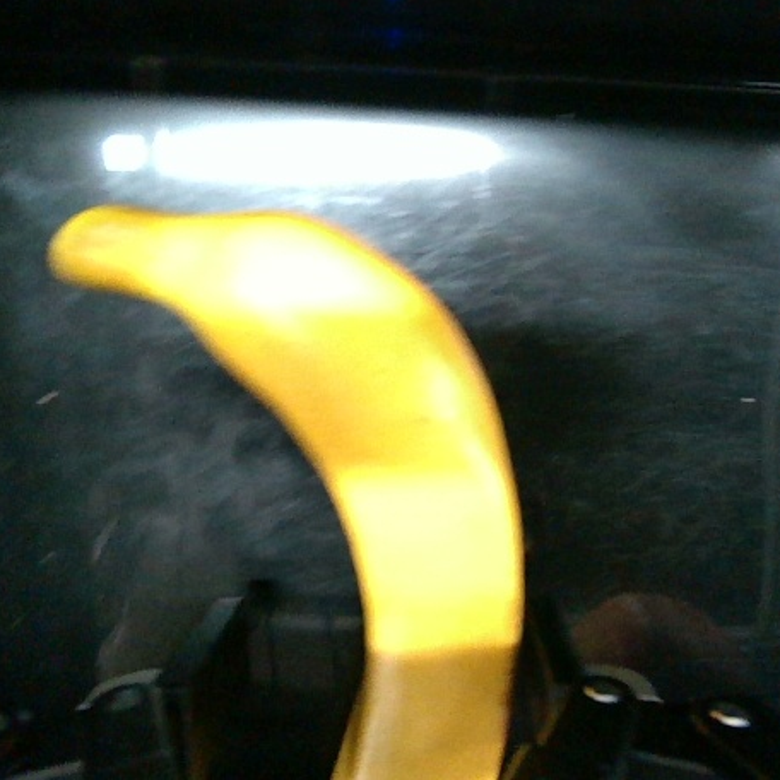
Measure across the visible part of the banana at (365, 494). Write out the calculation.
True span ≈ 12.3 cm
Edges: (210, 216), (504, 744)
Span in pixels = √((504 - 210)² + (744 - 216)²) = 604 px
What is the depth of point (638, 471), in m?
0.161
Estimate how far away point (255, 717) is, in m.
0.173
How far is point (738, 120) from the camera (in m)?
0.144
